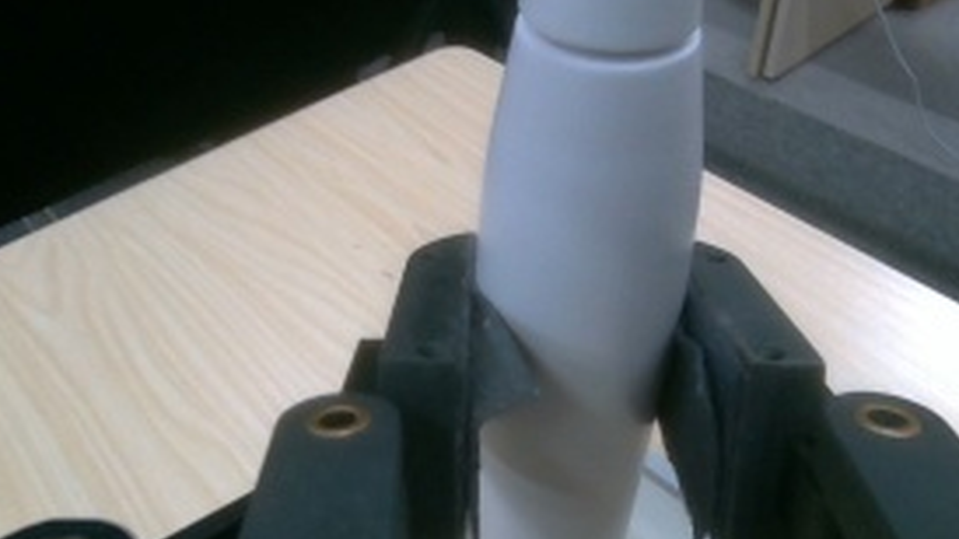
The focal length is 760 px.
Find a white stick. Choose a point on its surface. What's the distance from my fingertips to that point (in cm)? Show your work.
Where the fingertips would meet: pixel (555, 303), depth: about 11.2 cm
White stick: pixel (596, 131), depth: about 7.7 cm
Forward = object depth - fingertip depth = 7.7 - 11.2 = -3.5 cm
Right of the fingertips: about 0.1 cm
Down from the fingertips: about -2.0 cm
Straight-line distance = sqrt(forward^2 + right^2 + down^2) = sqrt((-3.5)^2 + 0.1^2 + (-2.0)^2) = 4.0 cm
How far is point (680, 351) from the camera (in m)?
0.091
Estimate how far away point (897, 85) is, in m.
1.902
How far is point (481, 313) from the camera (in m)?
0.092
